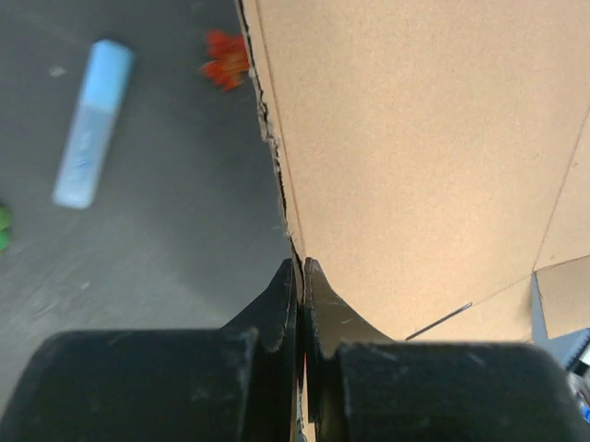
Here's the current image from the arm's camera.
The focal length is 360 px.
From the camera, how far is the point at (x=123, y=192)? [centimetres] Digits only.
28.1
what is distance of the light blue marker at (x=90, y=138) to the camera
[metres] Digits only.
0.260
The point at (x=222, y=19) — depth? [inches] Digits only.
11.1
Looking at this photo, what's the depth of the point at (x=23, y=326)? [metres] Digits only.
0.271
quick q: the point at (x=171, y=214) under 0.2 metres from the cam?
nope
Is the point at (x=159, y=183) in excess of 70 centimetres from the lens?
nope
